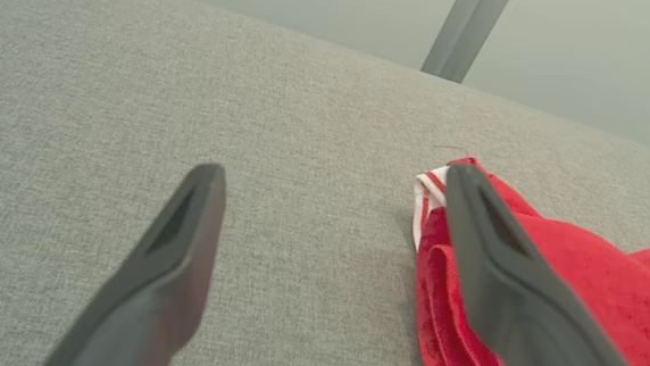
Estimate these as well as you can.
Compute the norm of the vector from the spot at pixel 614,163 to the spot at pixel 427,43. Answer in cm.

39.5

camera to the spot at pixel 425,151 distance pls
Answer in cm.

38.2

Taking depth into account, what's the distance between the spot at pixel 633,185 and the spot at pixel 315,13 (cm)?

48.3

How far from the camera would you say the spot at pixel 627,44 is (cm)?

83.1

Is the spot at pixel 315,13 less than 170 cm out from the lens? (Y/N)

Y.

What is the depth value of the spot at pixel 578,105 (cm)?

89.2

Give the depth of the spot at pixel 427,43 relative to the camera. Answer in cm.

82.1

